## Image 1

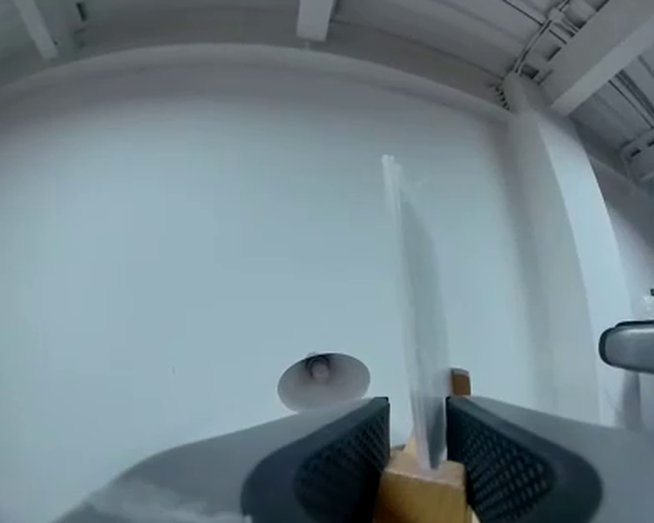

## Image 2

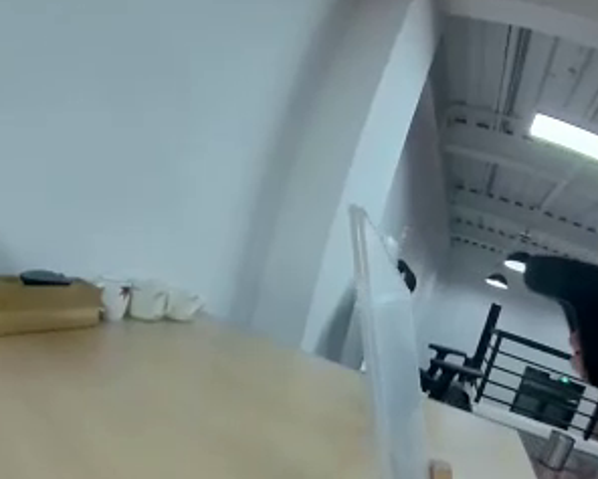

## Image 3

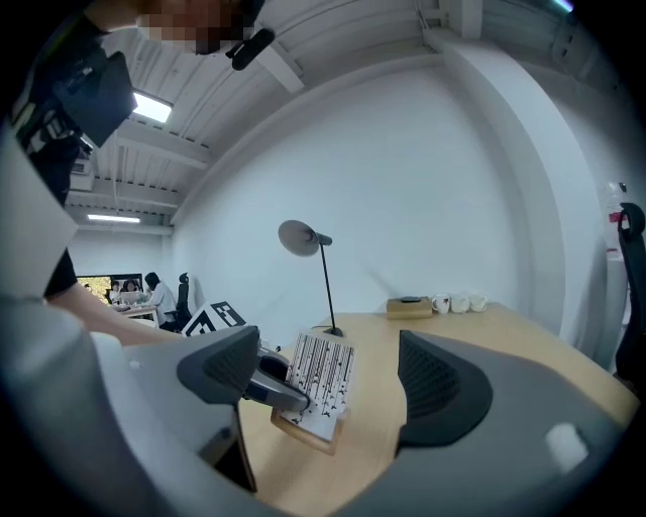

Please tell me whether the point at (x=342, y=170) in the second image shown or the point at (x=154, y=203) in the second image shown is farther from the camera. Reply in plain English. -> The point at (x=342, y=170) in the second image shown, I'd say.
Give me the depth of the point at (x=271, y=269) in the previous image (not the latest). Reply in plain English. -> The point at (x=271, y=269) in the previous image (not the latest) sits about 1.259 metres away.
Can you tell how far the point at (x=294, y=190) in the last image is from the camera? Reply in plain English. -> Maybe 1.142 metres.
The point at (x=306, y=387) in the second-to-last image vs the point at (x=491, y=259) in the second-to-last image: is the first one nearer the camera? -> Yes.
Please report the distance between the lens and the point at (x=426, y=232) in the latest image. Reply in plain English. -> 0.747 metres or so.
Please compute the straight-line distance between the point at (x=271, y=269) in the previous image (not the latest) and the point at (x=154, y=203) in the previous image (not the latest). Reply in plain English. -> Straight line: 0.548 metres.
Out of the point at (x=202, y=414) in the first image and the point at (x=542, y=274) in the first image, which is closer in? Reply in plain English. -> The point at (x=202, y=414) in the first image, it seems.
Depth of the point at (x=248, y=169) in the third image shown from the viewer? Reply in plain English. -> Roughly 1.427 metres from the viewpoint.
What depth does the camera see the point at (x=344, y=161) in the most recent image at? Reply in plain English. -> That's 0.947 metres.
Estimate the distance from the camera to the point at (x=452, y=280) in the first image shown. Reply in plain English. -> The depth is 0.958 metres.
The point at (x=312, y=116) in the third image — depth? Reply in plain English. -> Approximately 1.059 metres.
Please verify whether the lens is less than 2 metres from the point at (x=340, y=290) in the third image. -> Yes.
